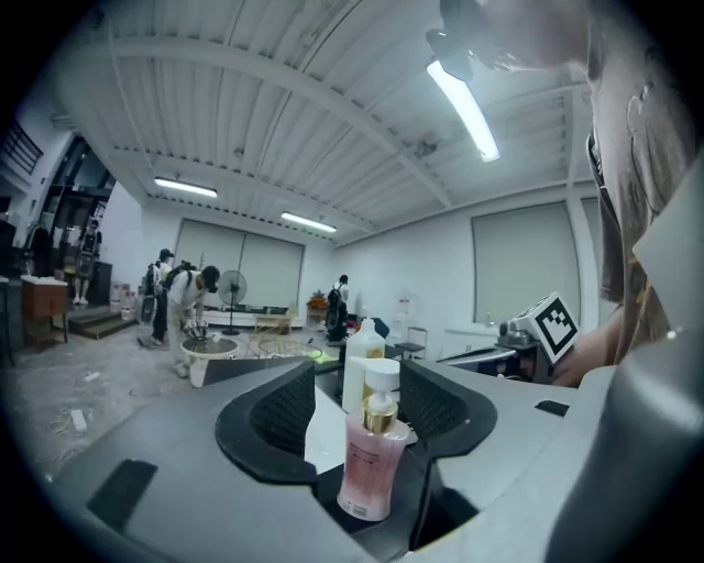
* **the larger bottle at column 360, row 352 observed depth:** 40 centimetres
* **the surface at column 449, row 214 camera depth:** 291 centimetres
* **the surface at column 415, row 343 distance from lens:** 263 centimetres
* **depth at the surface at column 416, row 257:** 333 centimetres
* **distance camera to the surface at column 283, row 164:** 216 centimetres
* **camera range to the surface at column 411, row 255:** 342 centimetres
